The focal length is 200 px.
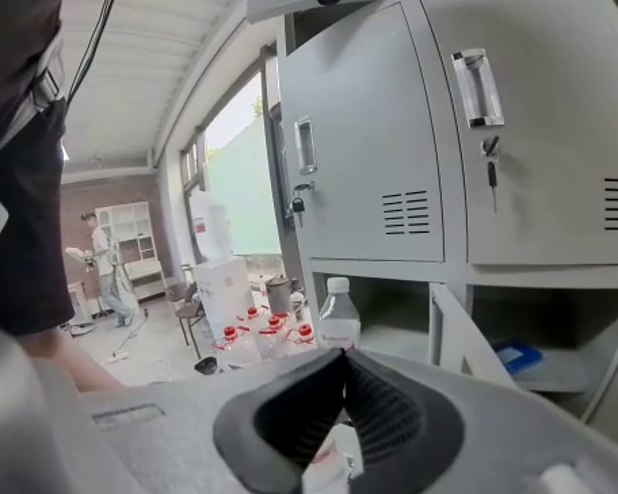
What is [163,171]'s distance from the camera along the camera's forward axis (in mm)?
3679

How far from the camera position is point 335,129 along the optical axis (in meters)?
0.322

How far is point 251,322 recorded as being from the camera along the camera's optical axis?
127.8 centimetres

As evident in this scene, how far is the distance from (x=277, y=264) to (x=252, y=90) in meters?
1.908

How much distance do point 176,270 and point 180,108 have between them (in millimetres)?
2938

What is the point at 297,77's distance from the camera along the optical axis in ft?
1.173

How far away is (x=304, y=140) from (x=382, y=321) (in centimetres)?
52.8

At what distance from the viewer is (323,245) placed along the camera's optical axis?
1.295 feet

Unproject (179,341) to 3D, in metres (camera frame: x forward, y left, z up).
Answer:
(2.229, 1.622, -1.143)

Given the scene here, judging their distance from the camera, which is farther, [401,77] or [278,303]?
[278,303]

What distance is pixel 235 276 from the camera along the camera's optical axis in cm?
143.5

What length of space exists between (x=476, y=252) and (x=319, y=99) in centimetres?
36.3

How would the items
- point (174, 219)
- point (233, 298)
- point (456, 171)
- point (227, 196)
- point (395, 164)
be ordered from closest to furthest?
point (456, 171) → point (395, 164) → point (233, 298) → point (227, 196) → point (174, 219)

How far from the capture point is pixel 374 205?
0.303 m

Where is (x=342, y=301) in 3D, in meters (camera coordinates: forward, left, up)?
(0.284, -0.047, -0.078)

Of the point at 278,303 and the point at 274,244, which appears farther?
the point at 274,244

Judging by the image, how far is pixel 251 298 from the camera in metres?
1.500

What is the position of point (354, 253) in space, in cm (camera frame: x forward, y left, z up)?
(34.9, -7.9, -1.2)

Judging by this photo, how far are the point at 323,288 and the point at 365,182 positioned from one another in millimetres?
253

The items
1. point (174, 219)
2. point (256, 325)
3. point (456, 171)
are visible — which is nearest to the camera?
point (456, 171)

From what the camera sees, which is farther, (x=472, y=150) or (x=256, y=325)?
(x=256, y=325)

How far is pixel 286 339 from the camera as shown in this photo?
1042 millimetres

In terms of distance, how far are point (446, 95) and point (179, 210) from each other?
441.4cm
